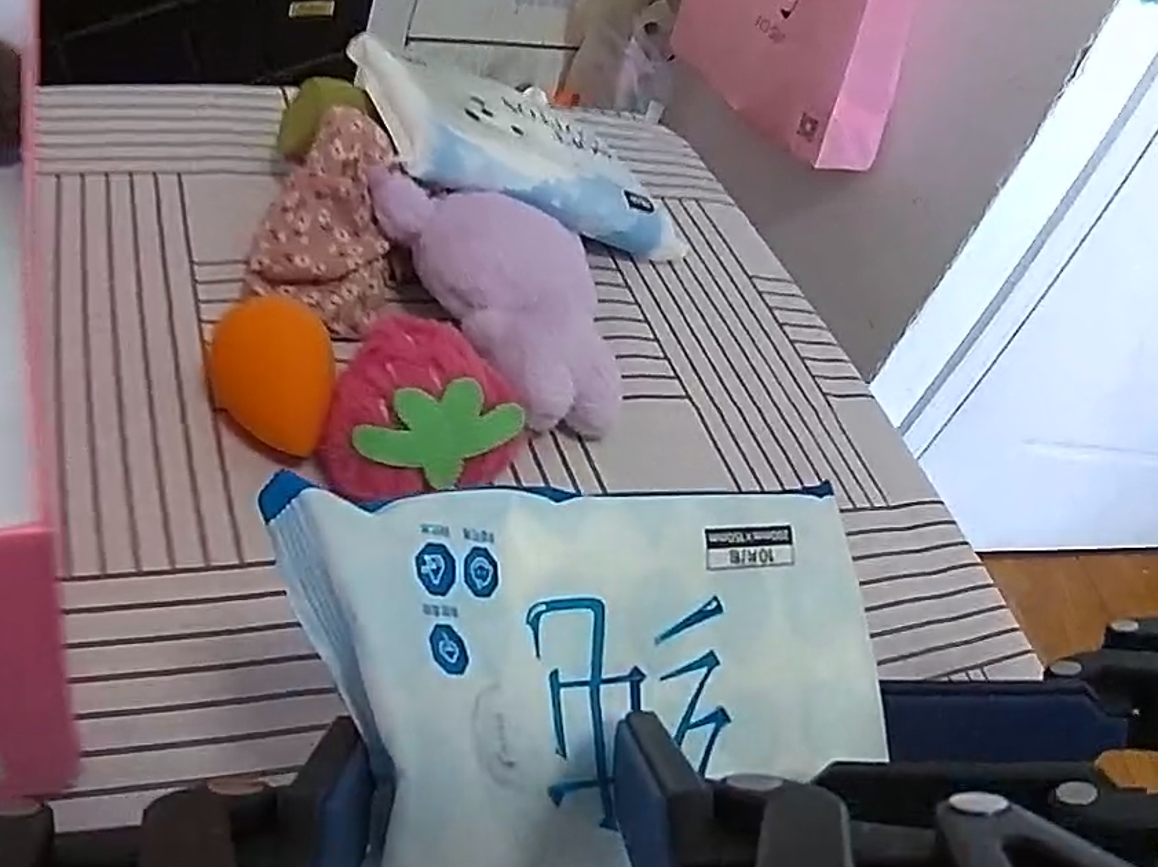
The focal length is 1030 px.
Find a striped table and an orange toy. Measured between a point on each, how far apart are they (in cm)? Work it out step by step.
Striped table: pixel (156, 205), depth ≈ 38.0 cm
Orange toy: pixel (273, 357), depth ≈ 30.2 cm
Offset across the image ≈ 10.0 cm
Depth offset = 38.0 − 30.2 = 7.8 cm
Distance = √(offset across the image² + depth offset²) = √(10.0² + 7.8²) = 12.7 cm
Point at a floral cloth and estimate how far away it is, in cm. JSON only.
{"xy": [328, 233], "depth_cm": 34.8}
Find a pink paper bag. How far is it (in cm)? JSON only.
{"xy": [803, 13], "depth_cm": 93.4}
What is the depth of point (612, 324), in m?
0.409
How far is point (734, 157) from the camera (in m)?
1.171
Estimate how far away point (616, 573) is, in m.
0.174
